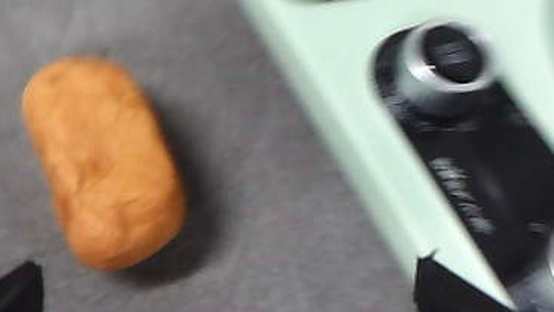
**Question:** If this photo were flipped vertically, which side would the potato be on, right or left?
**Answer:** Left

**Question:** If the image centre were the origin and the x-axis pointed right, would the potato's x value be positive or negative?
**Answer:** Negative

